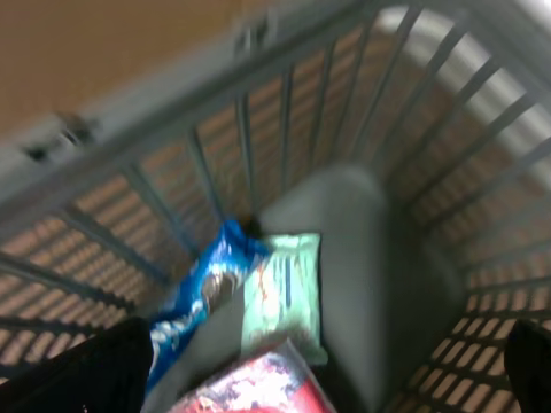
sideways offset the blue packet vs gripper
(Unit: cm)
8.6 cm to the left
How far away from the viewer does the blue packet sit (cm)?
35.4 cm
